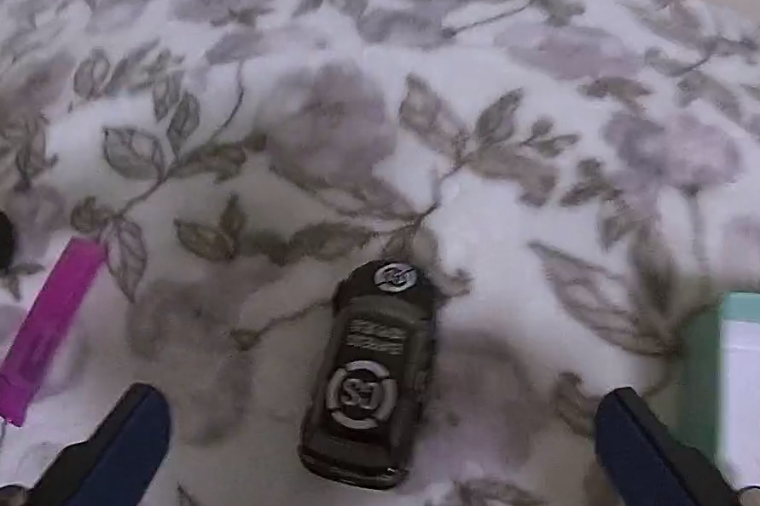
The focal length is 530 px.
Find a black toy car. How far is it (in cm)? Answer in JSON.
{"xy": [374, 382], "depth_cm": 13.6}
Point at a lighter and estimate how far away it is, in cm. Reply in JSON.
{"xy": [48, 326], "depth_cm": 16.9}
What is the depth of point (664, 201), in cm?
18.9
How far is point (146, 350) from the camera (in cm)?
17.0
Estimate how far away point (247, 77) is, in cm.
24.5
